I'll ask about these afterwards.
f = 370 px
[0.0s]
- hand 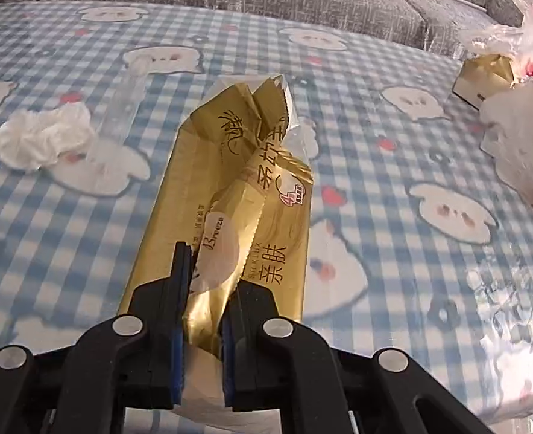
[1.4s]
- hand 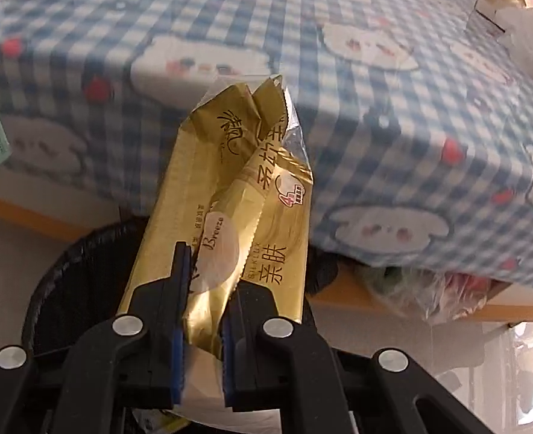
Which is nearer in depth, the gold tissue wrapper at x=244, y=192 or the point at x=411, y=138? Going with the gold tissue wrapper at x=244, y=192.
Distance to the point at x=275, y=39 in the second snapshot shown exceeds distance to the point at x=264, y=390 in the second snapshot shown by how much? Roughly 20.9 cm.
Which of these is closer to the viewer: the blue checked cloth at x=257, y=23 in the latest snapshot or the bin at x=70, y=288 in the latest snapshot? The blue checked cloth is in front.
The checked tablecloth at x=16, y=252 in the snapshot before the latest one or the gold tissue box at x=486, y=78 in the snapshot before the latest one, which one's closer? Looks like the checked tablecloth.
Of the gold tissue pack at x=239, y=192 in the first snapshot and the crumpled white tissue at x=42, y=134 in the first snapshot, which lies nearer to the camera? It's the gold tissue pack.
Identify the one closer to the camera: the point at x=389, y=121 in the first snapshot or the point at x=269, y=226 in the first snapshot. The point at x=269, y=226 in the first snapshot is nearer the lens.
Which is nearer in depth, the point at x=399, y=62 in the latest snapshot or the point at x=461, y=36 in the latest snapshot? The point at x=399, y=62 in the latest snapshot sits closer.
